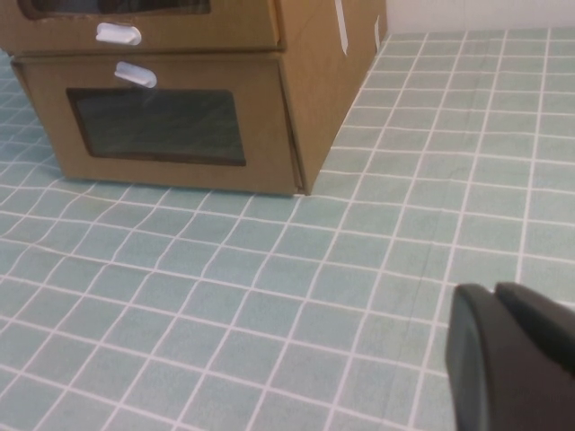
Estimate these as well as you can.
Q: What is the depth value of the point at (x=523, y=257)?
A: From where the picture was taken, the point at (x=523, y=257) is about 0.418 meters away.
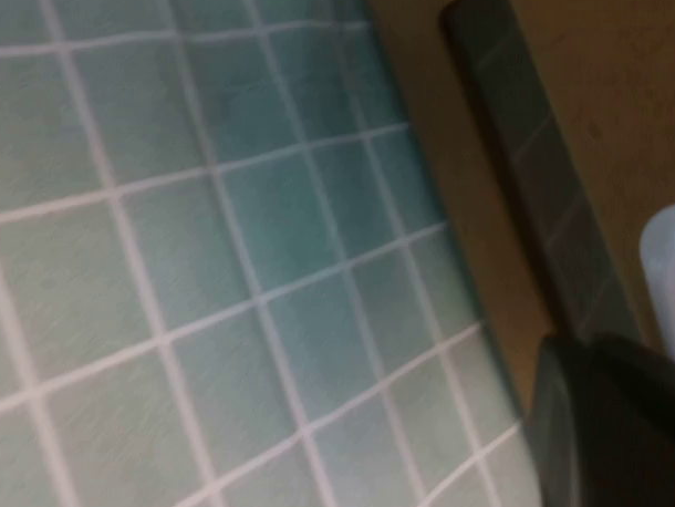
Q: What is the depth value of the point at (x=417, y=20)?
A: From where the picture was taken, the point at (x=417, y=20) is about 0.300 meters away.
